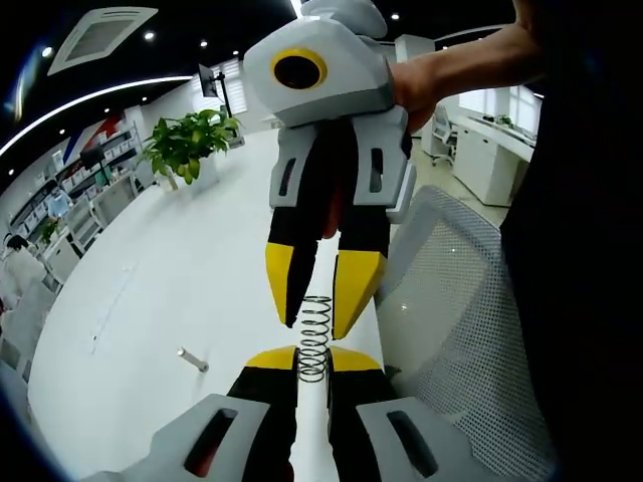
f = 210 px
(1) The spot at pixel (153, 261) is it farther from camera than the spot at pixel (260, 190)?
Solution: No
(2) The spot at pixel (408, 385) is it farther from camera than the spot at pixel (454, 108)?
Solution: No
(3) The spot at pixel (311, 118) is it farther from camera than the spot at pixel (171, 353)?
Solution: No
(4) Could you check if the spot at pixel (281, 308) is closer to the camera than 5cm?
Solution: No
